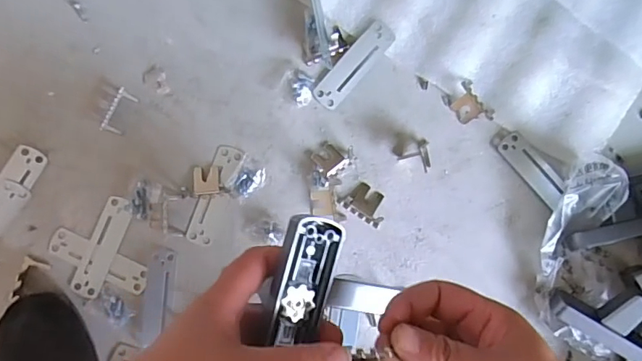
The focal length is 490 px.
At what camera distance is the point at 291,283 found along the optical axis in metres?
0.274

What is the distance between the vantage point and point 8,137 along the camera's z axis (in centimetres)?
45.2

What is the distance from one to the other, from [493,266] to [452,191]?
0.084 m

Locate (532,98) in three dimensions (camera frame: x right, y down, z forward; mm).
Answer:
(206, -79, 473)

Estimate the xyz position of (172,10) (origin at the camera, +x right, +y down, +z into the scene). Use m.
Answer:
(-0.143, -0.163, 0.466)

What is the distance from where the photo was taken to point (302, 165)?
1.534ft

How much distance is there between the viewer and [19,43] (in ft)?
1.489

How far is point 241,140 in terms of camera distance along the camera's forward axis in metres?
0.465

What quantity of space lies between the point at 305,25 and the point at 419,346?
322 mm

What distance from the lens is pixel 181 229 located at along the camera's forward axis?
455mm

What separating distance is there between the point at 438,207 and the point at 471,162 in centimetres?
5.5

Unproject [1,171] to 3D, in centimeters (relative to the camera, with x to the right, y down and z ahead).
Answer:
(-29.2, -0.8, 44.4)

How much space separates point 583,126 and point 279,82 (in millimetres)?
298

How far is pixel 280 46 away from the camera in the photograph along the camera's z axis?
1.533 feet

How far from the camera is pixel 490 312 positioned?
272mm

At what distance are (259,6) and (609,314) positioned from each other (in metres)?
0.435

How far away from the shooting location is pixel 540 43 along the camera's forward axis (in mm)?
468

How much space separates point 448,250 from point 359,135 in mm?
141
